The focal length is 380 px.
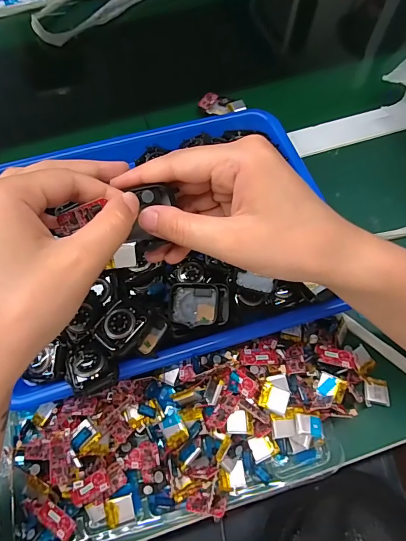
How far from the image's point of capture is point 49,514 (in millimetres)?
282

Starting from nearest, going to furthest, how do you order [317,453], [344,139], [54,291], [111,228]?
[54,291] < [111,228] < [317,453] < [344,139]

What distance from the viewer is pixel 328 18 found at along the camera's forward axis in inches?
56.16

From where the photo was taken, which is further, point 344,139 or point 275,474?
point 344,139

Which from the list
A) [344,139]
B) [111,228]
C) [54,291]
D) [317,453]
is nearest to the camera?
[54,291]

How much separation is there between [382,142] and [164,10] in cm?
182.1

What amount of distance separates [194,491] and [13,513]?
13.5 cm

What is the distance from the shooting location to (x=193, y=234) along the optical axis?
7.75 inches

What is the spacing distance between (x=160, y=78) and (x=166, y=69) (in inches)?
2.25

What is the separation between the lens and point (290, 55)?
1867mm

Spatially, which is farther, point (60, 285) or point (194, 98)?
point (194, 98)

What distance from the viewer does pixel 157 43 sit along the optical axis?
1886 mm

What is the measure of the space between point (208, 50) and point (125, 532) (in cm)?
213.8

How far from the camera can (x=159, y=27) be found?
1.848 m

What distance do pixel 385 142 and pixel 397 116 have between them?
34mm

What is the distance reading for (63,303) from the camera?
160mm

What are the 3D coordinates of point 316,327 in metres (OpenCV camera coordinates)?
(0.101, 0.050, 0.351)

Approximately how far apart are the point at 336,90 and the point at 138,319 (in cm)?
88.8

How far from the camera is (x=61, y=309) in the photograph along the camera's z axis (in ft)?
0.525

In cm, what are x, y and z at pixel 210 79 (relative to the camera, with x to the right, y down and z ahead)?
(4.0, -105.4, 202.4)

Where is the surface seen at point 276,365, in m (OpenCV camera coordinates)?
(0.058, 0.075, 0.312)

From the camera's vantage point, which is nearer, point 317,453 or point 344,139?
point 317,453

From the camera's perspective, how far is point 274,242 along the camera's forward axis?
0.190m
